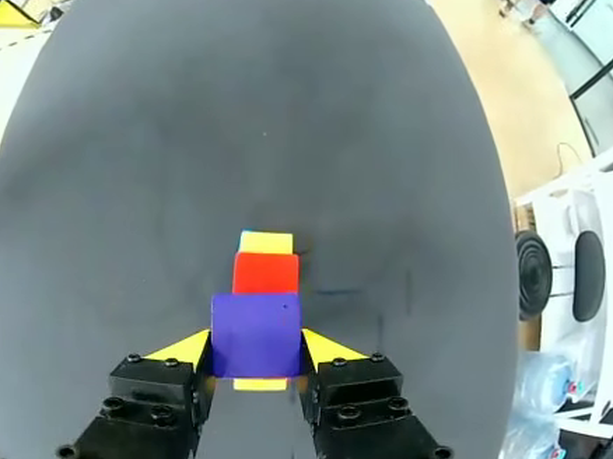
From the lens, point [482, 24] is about 160.5 centimeters away.
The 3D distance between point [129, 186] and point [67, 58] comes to 25.9 centimeters.
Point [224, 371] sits 8.5 centimeters from the camera.
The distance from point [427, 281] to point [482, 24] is 249.2 centimeters.
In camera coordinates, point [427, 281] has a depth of 28.0 centimeters.
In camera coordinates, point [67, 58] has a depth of 26.0 centimeters.
